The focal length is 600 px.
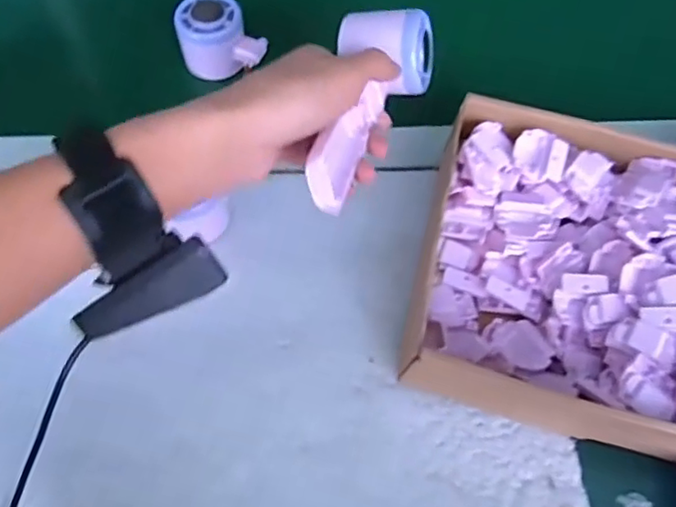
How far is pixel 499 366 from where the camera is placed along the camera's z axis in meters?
0.393

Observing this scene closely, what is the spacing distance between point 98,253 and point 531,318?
0.279 m

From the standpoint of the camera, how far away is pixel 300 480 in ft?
1.292

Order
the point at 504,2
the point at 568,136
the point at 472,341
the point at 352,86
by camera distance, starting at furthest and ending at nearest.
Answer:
the point at 504,2 → the point at 568,136 → the point at 472,341 → the point at 352,86

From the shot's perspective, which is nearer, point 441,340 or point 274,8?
point 441,340

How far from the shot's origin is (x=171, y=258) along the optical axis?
297mm

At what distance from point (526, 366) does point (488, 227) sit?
3.86 inches

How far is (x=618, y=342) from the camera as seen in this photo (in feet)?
1.258

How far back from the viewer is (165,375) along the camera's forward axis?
390 millimetres

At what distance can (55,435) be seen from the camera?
0.364m

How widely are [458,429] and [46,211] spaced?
279 mm

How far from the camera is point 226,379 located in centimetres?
40.0

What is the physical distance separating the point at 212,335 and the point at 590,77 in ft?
2.208

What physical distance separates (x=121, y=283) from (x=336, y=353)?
169 mm

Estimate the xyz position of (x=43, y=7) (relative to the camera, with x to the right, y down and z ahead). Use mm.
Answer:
(-418, -351, 838)

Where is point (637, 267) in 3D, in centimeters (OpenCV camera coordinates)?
(19.4, 0.8, 39.1)

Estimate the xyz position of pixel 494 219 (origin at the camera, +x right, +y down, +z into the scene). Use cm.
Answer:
(11.0, -2.5, 42.4)

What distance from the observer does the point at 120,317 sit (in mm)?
299

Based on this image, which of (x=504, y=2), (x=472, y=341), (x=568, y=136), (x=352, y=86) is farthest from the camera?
(x=504, y=2)

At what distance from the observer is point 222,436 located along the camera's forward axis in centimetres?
39.5

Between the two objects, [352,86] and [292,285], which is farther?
[292,285]

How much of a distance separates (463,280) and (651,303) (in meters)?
0.117
